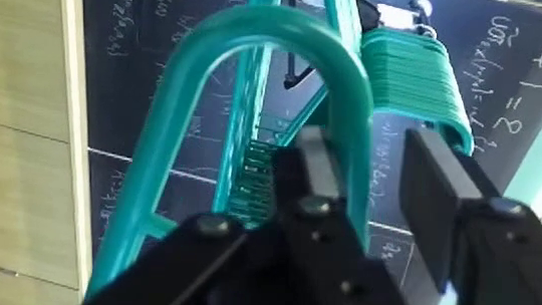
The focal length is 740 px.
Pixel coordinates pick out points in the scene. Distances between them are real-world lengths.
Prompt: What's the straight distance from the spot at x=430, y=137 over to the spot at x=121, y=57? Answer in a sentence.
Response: The spot at x=430, y=137 and the spot at x=121, y=57 are 119.7 in apart.

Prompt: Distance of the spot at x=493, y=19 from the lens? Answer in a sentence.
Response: Along the camera's viewing axis, the spot at x=493, y=19 is 93.5 in out.

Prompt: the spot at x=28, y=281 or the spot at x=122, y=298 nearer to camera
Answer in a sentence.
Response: Out of the spot at x=28, y=281 and the spot at x=122, y=298, closest to the camera is the spot at x=122, y=298.

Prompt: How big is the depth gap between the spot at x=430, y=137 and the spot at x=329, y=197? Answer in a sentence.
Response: Taking the spot at x=329, y=197 as the reference, the spot at x=430, y=137 is farther away by 1.1 in.

